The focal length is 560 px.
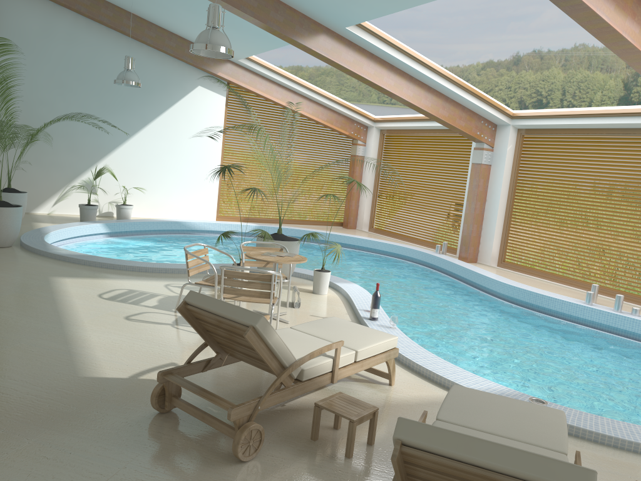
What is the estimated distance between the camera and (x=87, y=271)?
766 centimetres

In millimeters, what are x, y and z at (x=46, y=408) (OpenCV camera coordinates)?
(-1815, 1114, 3678)

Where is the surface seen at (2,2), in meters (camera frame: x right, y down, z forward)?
(-6.72, -5.02, 11.72)

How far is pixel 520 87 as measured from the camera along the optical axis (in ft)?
61.8

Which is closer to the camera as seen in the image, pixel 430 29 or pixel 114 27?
pixel 114 27

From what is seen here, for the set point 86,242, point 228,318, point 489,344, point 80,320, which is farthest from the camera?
point 86,242

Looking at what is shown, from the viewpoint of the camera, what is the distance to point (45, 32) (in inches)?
480

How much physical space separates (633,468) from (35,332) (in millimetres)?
4942

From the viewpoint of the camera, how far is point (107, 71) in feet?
42.4

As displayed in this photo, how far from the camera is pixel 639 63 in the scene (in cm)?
637

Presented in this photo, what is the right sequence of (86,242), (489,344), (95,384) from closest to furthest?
(95,384) < (489,344) < (86,242)

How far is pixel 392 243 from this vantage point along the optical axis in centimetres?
1360

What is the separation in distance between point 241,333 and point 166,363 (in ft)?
5.08

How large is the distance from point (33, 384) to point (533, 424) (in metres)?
3.40

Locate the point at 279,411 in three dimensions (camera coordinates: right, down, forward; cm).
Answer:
(-30, 123, 400)

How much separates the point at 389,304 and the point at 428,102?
178 inches

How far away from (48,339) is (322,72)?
18.2 m

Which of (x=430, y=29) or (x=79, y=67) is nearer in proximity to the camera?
(x=79, y=67)

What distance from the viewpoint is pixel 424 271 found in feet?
39.8

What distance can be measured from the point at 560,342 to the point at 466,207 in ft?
17.2

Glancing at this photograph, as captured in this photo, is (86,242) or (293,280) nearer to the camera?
(293,280)

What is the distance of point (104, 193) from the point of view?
1336cm

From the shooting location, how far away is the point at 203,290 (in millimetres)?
7311
